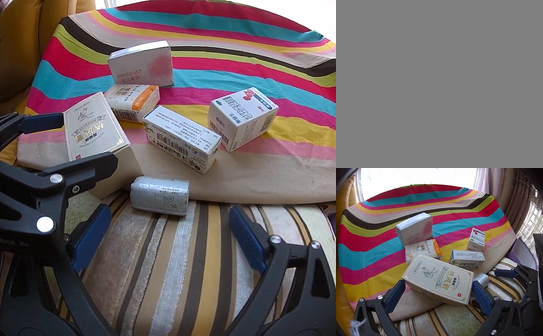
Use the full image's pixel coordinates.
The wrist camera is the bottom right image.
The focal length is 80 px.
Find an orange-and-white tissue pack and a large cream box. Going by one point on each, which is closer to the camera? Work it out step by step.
Orange-and-white tissue pack: pixel (422, 249), depth: about 16.1 cm
Large cream box: pixel (439, 277), depth: about 10.4 cm
Depths: 10.4 < 16.1
Closer: large cream box
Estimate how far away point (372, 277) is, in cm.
14.0
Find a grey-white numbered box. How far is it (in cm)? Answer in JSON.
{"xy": [414, 231], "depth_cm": 16.5}
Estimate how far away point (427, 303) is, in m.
0.13
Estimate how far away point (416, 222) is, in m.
0.15
